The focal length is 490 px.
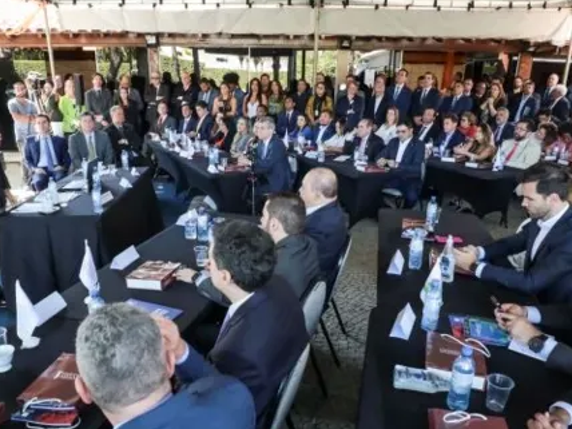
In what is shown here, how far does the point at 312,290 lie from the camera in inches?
97.4

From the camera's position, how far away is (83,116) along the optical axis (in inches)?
251

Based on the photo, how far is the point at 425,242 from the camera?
3.37m

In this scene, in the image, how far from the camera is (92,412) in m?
1.65

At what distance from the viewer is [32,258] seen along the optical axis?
3.99 meters

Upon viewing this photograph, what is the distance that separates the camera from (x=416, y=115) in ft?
29.5

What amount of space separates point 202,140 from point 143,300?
19.1 ft

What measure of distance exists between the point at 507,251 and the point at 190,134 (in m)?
6.00

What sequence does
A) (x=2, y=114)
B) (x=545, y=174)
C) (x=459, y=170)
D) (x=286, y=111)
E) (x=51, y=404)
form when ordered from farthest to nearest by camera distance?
(x=2, y=114) → (x=286, y=111) → (x=459, y=170) → (x=545, y=174) → (x=51, y=404)

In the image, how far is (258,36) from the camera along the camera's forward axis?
1140cm

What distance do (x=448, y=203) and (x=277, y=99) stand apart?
419cm

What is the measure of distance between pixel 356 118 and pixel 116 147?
420 centimetres

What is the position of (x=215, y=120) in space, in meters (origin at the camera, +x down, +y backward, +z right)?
(-1.53, -8.27, -1.19)

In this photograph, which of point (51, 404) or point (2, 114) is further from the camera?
point (2, 114)

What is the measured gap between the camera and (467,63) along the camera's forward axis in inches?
545

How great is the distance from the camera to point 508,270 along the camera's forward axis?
2774 millimetres

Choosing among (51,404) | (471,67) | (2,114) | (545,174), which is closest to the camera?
(51,404)

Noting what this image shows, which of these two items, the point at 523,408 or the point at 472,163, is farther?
the point at 472,163

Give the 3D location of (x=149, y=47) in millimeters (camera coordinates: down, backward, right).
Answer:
(-3959, -11958, -3311)

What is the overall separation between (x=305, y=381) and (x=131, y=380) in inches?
89.0

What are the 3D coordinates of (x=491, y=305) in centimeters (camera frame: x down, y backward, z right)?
(47, -251, 103)

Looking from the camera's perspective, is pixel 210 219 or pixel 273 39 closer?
pixel 210 219

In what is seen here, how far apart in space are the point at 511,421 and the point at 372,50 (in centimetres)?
1116
